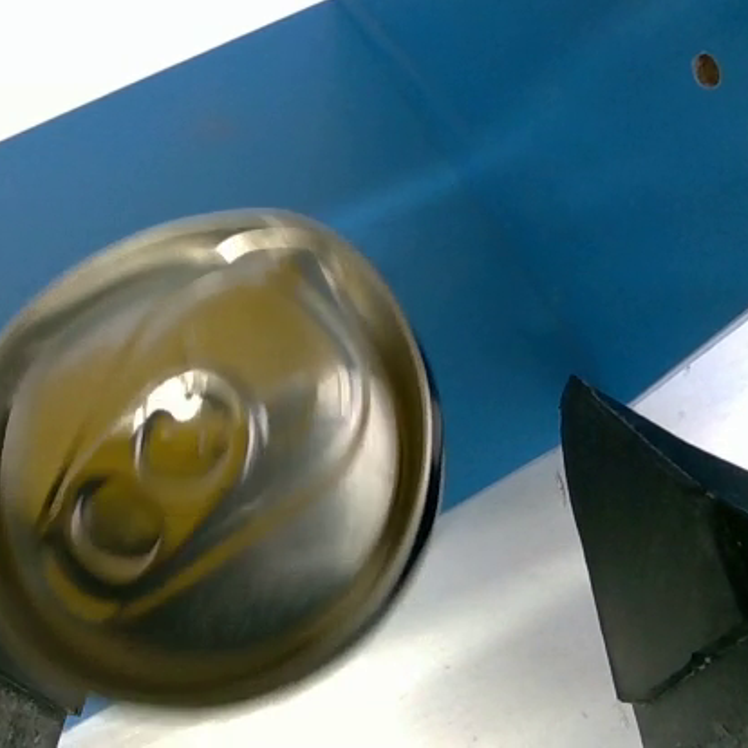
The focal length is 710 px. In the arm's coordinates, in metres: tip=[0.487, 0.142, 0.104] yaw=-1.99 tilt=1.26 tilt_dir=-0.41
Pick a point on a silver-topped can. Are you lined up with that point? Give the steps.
Silver-topped can: pixel (196, 459)
Going straight down, the gripper lands at: (376, 462)
Error right in the image ≈ -0.012 m
Error up in the image ≈ -0.025 m
Image right, in the arm's axes = (cos(yaw), sin(yaw)) = (cos(-1.99), sin(-1.99)) = (-0.407, -0.913)
Image up, in the arm's axes = (-sin(yaw), cos(yaw)) = (0.913, -0.407)
Move = error right × image right + error up × image up = -0.012 × (-0.407, -0.913) + (-0.025) × (0.913, -0.407) = (-0.018, 0.021) m
Target = tip + move = (0.487, 0.142) + (-0.018, 0.021) = (0.469, 0.163) m
Length of the move = √((-0.018)² + 0.021²) = 0.028 m
Lined up (within 0.02 m)? 0.028 ≥ 0.02, so no
